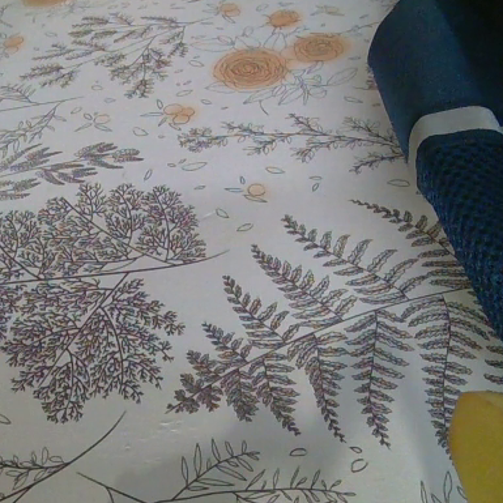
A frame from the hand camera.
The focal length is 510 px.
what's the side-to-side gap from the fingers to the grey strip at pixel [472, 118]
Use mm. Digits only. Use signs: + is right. 94
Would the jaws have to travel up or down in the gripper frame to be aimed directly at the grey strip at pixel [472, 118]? up
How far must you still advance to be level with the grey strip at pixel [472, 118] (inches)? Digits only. 3.9
